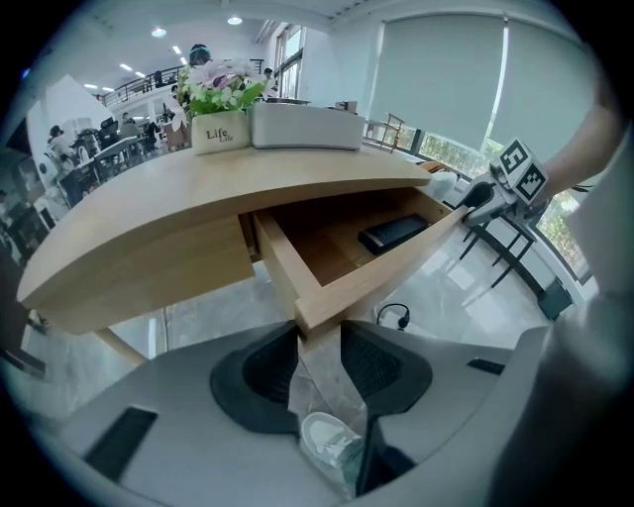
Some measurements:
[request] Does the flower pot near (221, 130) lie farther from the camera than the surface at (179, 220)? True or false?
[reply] true
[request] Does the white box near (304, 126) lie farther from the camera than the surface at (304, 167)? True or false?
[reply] true
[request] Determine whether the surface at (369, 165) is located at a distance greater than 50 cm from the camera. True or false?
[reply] false
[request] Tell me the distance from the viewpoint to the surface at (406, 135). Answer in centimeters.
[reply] about 172 cm
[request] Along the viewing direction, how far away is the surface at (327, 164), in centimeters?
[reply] about 18 cm
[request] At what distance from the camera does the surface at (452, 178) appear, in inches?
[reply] about 35 in
